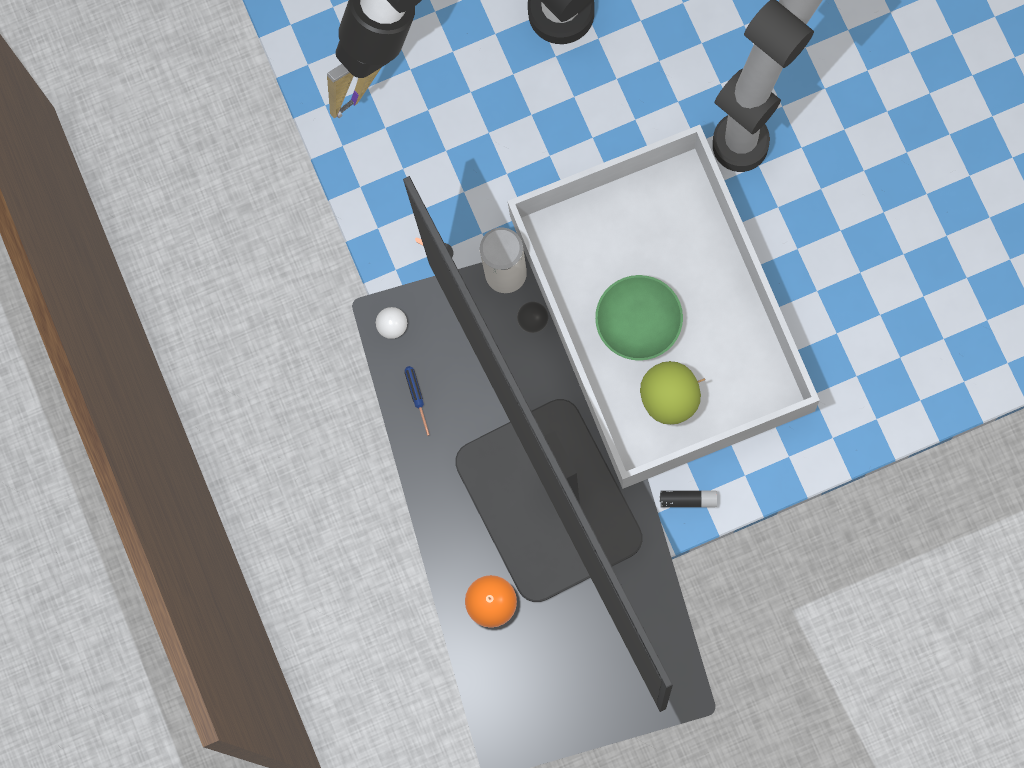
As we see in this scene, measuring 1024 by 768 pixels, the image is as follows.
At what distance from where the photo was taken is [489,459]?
10.176 ft

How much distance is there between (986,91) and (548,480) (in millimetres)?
852

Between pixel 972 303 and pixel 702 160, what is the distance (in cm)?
38.5

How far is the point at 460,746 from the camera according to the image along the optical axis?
12.743ft

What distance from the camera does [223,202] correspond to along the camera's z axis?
4073 mm

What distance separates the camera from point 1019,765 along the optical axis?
12.606 ft

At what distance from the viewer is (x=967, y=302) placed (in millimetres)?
3126

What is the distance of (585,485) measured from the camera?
3.090m

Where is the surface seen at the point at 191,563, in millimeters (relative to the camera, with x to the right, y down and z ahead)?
(-429, 240, 3321)

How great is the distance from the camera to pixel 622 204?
10.387ft

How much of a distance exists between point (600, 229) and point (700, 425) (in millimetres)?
283

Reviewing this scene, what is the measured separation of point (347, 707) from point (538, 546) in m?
0.928

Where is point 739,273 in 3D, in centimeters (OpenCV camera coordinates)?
(28.8, -14.0, 314.2)

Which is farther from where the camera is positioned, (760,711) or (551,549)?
(760,711)

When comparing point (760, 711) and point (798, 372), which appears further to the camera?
point (760, 711)

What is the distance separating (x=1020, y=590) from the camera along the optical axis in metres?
3.895

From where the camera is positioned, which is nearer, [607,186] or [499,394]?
[499,394]
